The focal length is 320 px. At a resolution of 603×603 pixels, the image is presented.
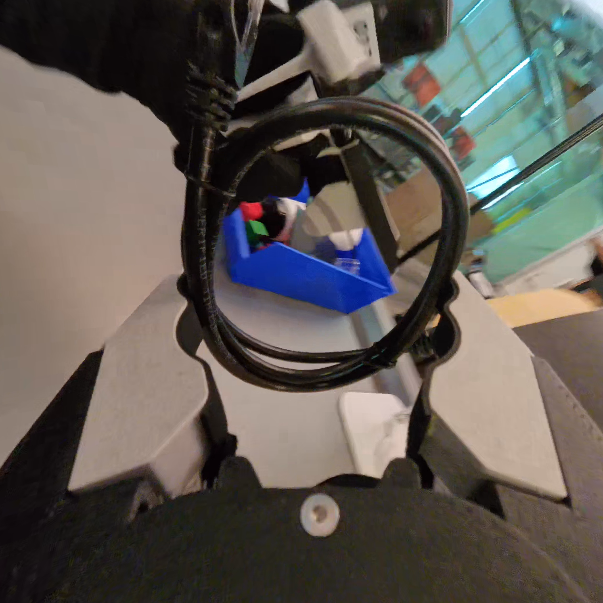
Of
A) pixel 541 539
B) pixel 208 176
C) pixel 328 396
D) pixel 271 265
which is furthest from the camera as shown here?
pixel 328 396

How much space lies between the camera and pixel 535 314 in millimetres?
424

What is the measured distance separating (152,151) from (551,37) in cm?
582.5

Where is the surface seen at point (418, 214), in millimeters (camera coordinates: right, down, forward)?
(1258, -932, 3340)

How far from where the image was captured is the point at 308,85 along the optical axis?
0.547 ft

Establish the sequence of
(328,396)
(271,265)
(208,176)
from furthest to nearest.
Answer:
(328,396)
(271,265)
(208,176)

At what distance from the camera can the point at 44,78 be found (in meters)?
0.410

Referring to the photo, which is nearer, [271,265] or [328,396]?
[271,265]

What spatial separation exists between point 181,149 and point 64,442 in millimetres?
194

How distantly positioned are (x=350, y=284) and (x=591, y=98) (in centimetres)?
484.3

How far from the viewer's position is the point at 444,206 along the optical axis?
0.328ft

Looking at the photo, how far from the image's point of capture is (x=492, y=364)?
8.0 centimetres

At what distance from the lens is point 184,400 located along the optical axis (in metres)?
0.074

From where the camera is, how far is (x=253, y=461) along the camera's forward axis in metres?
0.326

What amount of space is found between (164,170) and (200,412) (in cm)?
49.3

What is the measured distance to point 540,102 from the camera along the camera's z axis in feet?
14.655

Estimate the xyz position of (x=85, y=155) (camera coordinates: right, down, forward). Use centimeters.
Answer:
(-25.5, -17.4, 39.1)

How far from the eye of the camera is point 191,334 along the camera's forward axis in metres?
0.101

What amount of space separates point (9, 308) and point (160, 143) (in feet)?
1.151

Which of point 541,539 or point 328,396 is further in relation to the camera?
point 328,396

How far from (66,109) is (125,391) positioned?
1.604 ft

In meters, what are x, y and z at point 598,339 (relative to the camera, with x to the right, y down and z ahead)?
(0.393, 0.051, 0.403)

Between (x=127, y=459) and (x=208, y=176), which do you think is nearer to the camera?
(x=127, y=459)
